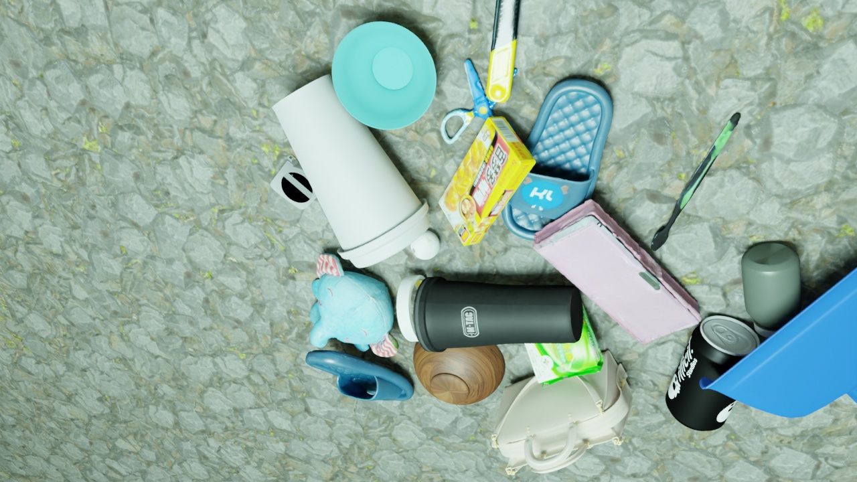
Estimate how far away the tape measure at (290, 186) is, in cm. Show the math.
Endpoints: (279, 169), (312, 202)
Physical span ≈ 6.6 cm
Span in the image = √((312 − 279)² + (202 − 169)²) = 47 px
Focal length ≈ 610 px
Distance from the camera = focal length × physical span / span in the image = 610 × 6.6 / 47 = 85.7 cm
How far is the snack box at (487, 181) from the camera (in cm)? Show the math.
Endpoints: (516, 134), (451, 225)
Physical span ≈ 13.6 cm
Span in the image = √((516 − 451)² + (225 − 134)²) = 112 px
Distance from the camera = focal length × physical span / span in the image = 610 × 13.6 / 112 = 74.1 cm
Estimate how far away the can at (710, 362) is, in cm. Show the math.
Endpoints: (734, 318), (687, 427)
Physical span ≈ 15.6 cm
Span in the image = √((734 − 687)² + (427 − 318)²) = 119 px
Distance from the camera = focal length × physical span / span in the image = 610 × 15.6 / 119 = 80.0 cm
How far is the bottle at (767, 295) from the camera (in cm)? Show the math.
Endpoints: (760, 242), (769, 336)
Physical span ≈ 11.1 cm
Span in the image = √((769 − 760)² + (336 − 242)²) = 94 px
Distance from the camera = focal length × physical span / span in the image = 610 × 11.1 / 94 = 72.0 cm
